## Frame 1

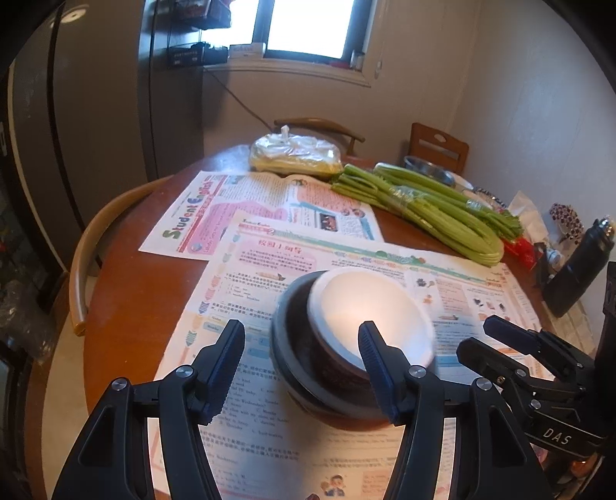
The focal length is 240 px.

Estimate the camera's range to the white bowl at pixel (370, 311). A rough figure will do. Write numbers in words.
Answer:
two hundred seven millimetres
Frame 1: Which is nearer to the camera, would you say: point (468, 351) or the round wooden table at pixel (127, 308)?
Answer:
point (468, 351)
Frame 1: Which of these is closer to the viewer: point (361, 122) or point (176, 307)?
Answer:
point (176, 307)
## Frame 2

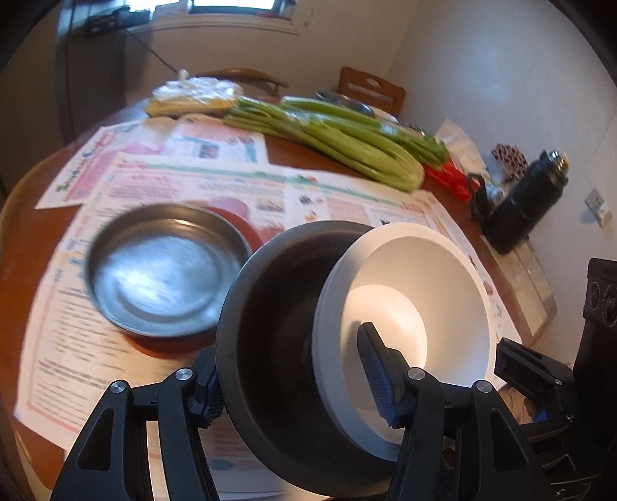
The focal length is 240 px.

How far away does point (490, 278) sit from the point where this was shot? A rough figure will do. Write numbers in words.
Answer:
three hundred fifty-five millimetres
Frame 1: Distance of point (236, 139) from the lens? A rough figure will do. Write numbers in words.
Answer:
one thousand two hundred four millimetres
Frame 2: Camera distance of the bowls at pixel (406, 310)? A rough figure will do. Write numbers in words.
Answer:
one hundred thirty-eight millimetres
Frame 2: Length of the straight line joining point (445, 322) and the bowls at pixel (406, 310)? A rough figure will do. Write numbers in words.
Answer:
twenty-eight millimetres
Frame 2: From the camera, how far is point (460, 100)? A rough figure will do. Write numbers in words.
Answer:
seven hundred ninety-two millimetres
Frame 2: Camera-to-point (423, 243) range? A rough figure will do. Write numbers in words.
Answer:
one hundred sixteen millimetres
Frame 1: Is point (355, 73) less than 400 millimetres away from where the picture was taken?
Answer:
no
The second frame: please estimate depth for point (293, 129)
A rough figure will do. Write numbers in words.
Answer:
four hundred one millimetres
